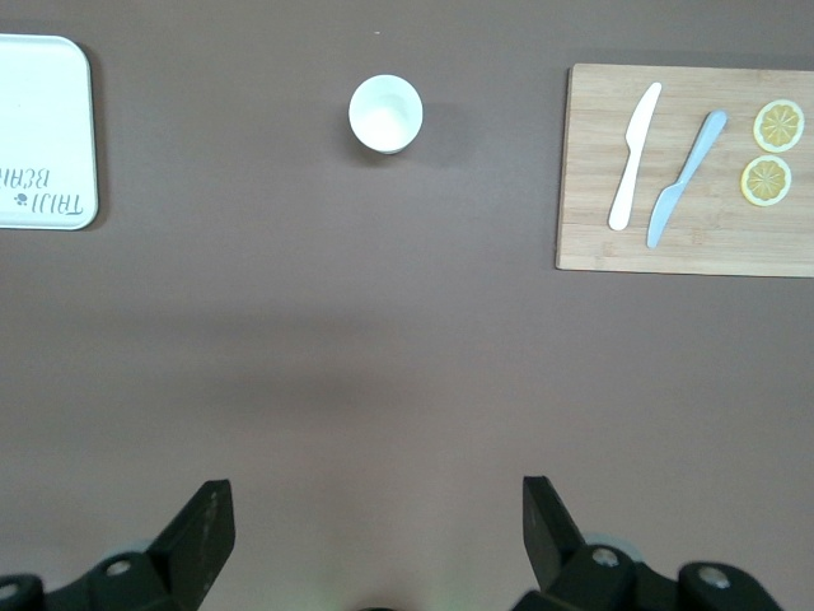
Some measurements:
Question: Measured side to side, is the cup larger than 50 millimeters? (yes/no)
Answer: yes

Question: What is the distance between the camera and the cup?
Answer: 542 millimeters or so.

